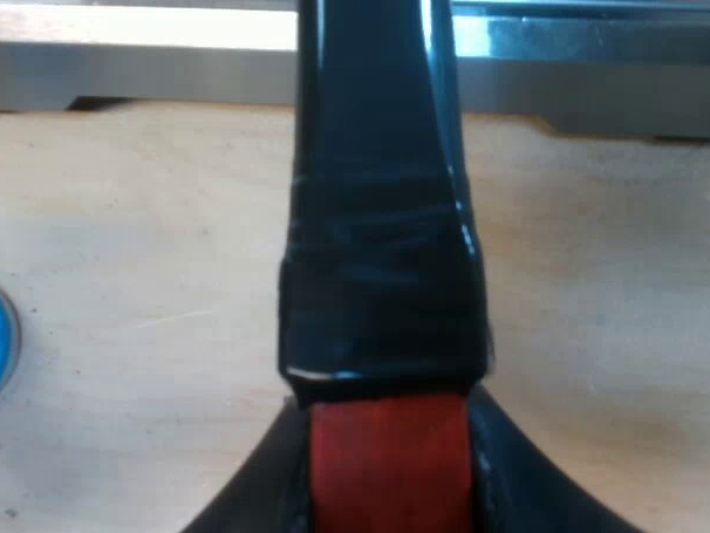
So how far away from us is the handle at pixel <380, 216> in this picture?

91 mm

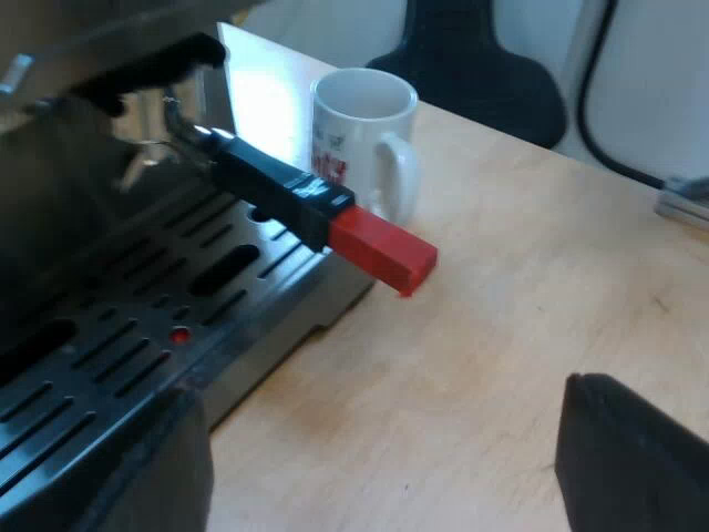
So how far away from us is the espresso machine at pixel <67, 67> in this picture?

219 mm

